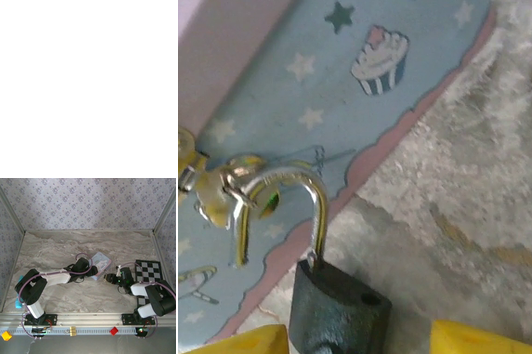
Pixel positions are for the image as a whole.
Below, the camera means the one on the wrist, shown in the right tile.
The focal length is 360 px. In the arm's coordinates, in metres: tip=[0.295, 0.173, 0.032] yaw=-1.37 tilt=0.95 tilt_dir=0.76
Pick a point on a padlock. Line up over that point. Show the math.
Padlock: pixel (337, 324)
Where the gripper would land: (372, 339)
Offset right in the image: about -0.008 m
Offset up in the image: about 0.004 m
Image right, in the arm's axes = (cos(yaw), sin(yaw)) = (cos(-1.37), sin(-1.37)) = (0.199, -0.980)
Image up, in the arm's axes = (-sin(yaw), cos(yaw)) = (0.980, 0.199)
Move = offset right * image right + offset up * image up = -0.008 * (0.199, -0.980) + 0.004 * (0.980, 0.199) = (0.002, 0.009) m
New position = tip + move = (0.295, 0.173) + (0.002, 0.009) = (0.297, 0.182) m
Length of the move = sqrt(0.002^2 + 0.009^2) = 0.009 m
Lined up before the move (within 0.02 m)? 0.009 < 0.02, so yes
